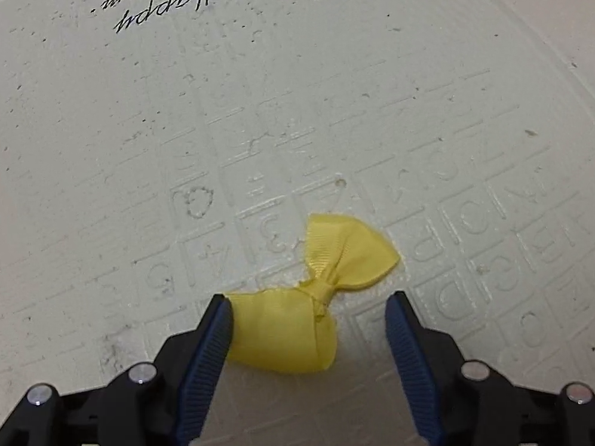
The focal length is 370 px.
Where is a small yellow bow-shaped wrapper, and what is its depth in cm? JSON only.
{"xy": [285, 329], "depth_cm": 11.0}
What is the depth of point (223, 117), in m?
0.159
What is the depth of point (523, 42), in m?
0.174
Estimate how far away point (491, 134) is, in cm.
14.8
